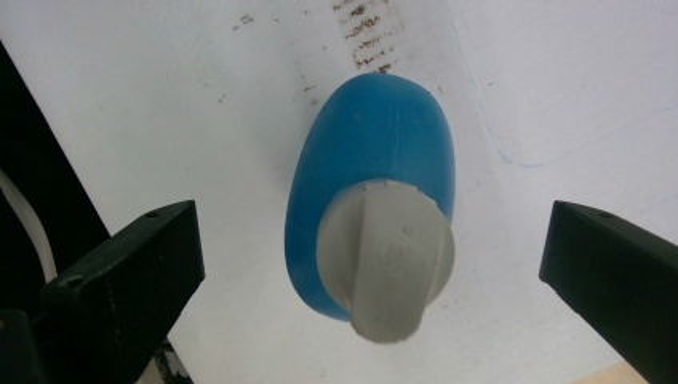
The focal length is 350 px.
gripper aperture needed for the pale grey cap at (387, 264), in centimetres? Approximately 3.1 centimetres.
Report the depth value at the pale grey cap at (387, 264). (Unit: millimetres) It's about 73 millimetres away.
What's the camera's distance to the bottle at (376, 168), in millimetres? Looks like 95 millimetres.
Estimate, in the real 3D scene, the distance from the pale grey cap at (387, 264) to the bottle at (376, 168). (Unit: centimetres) Roughly 3.1 centimetres in a straight line.
